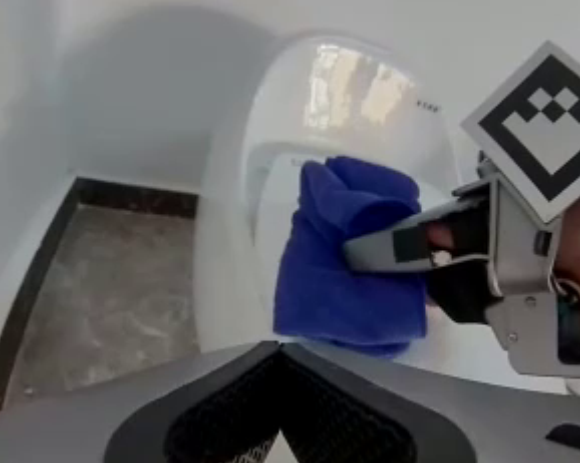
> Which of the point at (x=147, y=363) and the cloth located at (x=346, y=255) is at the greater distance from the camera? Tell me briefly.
Farther: the point at (x=147, y=363)
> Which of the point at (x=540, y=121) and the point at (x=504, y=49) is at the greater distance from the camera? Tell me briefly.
Farther: the point at (x=504, y=49)
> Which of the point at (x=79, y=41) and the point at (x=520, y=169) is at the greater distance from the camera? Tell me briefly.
Farther: the point at (x=79, y=41)
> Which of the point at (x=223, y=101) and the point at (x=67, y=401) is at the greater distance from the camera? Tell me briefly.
Farther: the point at (x=223, y=101)
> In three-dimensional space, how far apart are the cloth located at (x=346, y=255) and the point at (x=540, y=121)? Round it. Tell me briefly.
They're about 14 centimetres apart.
